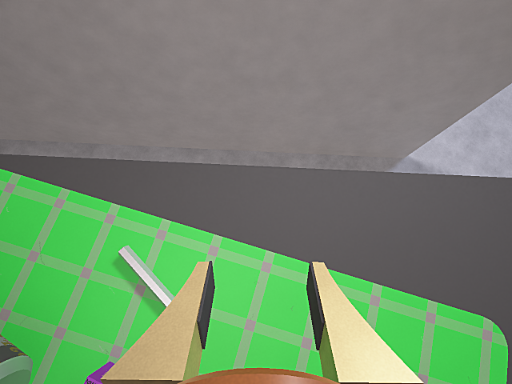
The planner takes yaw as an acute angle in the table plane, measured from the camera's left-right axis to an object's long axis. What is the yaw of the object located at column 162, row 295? Approximately 45°
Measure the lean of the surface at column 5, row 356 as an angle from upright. Approximately 1°
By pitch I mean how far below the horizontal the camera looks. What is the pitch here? Approximately 75°
